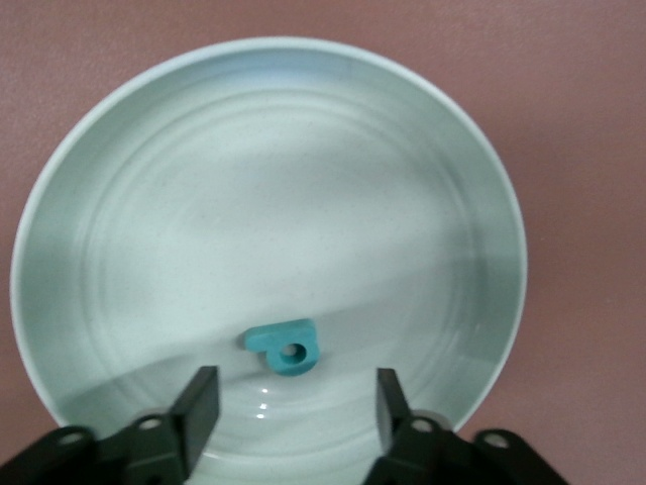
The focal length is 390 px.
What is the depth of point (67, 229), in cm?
13.9
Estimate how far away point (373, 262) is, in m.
0.177
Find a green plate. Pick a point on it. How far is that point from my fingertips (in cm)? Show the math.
Where the fingertips would meet: pixel (299, 386), depth ≈ 16.4 cm
Green plate: pixel (122, 203), depth ≈ 14.8 cm
Ahead = object depth − fingertip depth = 14.8 − 16.4 = -1.6 cm
Right of the fingertips ≈ -6.7 cm
Down from the fingertips ≈ -7.5 cm
Straight-line distance = √(ahead² + right² + down²) = √((-1.6)² + (-6.7)² + (-7.5)²) = 10.2 cm
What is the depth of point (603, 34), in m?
0.173
